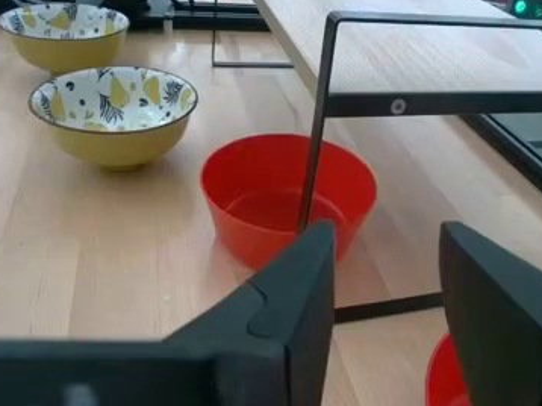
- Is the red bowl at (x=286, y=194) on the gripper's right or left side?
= left
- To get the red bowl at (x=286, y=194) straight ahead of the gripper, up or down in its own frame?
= down
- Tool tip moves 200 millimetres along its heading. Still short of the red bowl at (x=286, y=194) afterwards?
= yes
